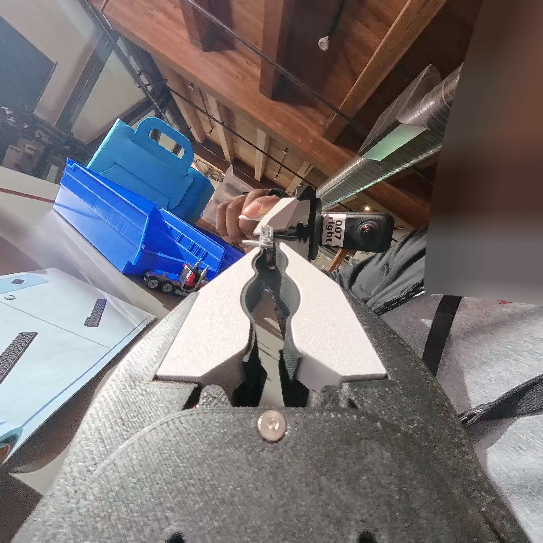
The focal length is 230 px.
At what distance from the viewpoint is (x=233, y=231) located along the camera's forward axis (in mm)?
263

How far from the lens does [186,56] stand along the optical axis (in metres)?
3.546

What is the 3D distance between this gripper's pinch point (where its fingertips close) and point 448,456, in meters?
0.124

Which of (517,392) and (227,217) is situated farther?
(227,217)

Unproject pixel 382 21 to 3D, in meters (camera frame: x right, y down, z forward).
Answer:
(1.072, -2.413, 2.200)

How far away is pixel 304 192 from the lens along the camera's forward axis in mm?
214

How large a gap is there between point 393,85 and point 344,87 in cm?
68.9

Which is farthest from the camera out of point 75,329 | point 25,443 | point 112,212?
point 112,212

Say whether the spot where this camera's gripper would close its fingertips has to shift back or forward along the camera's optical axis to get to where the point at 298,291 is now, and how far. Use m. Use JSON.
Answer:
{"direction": "back", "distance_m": 0.057}

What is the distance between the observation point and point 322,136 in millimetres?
3849

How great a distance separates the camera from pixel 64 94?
377.6 centimetres

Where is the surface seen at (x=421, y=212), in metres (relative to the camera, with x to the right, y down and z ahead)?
(2.721, -1.077, 4.140)

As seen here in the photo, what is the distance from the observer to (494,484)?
0.152 metres

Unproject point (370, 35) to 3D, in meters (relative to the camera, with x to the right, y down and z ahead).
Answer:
(1.024, -2.450, 2.367)

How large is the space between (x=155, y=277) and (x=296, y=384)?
26.8 cm

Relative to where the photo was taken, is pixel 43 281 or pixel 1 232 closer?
pixel 43 281

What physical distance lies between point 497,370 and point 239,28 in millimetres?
4618

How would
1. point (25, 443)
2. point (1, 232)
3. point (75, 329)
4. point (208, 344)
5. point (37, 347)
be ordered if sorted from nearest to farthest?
point (208, 344) → point (25, 443) → point (37, 347) → point (75, 329) → point (1, 232)

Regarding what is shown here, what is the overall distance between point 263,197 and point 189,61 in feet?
15.770

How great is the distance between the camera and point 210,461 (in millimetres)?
45

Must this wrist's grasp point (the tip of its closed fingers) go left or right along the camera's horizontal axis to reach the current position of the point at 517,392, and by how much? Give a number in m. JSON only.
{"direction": "right", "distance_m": 0.176}

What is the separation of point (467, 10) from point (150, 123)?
278.7 cm

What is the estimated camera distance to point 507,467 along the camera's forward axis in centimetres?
15.1

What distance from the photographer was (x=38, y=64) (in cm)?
321.1

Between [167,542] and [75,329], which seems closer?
[167,542]

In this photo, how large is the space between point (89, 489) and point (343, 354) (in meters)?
0.064

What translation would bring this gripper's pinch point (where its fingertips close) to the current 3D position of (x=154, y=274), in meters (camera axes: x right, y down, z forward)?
(-0.192, 0.021, 0.222)
